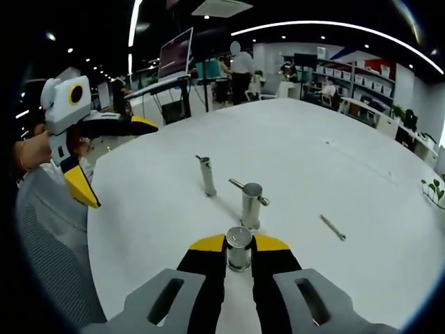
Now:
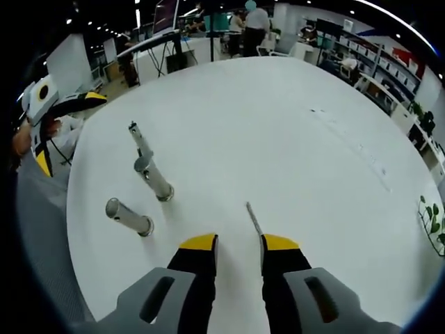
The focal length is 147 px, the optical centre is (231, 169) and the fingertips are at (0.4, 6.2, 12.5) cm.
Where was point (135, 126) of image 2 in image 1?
[206, 159]
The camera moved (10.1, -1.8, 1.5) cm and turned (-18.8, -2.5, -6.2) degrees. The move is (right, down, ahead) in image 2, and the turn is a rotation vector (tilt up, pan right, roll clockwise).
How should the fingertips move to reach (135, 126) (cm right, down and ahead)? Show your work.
Match in image 1: (206, 159)
Lens distortion: too large to triangulate
Estimated depth ≈ 15.7 cm
Right of the camera ≈ -12.6 cm
Down from the camera ≈ -5.7 cm
From the fingertips = (right, down, depth) - fingertips = (-12.6, -5.7, 15.7) - (0.4, 6.2, 12.5) = (-13.0, -11.9, 3.2) cm
Between the fingers? no
